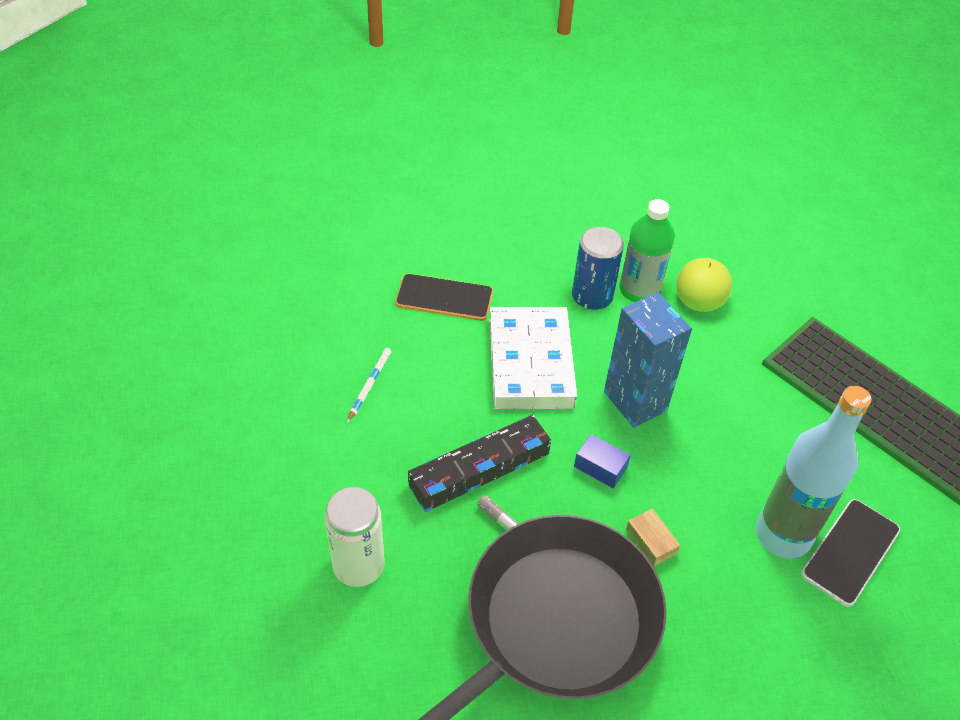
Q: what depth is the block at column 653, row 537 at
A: About 1.32 metres.
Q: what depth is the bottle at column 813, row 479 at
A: About 1.19 metres.
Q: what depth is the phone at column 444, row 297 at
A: About 1.59 metres.
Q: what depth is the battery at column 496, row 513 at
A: About 1.34 metres.
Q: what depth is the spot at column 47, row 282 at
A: About 1.59 metres.
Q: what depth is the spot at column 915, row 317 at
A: About 1.61 metres.
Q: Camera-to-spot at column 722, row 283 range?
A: About 1.55 metres.
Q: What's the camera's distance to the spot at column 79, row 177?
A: About 1.74 metres.
